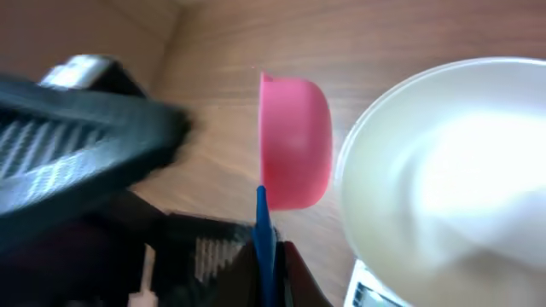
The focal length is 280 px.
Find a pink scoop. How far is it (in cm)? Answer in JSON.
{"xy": [294, 120], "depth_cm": 11.5}
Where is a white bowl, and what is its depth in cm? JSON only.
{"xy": [440, 170], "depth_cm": 23.8}
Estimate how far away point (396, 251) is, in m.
0.22
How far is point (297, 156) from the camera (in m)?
0.11
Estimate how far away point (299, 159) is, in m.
0.11
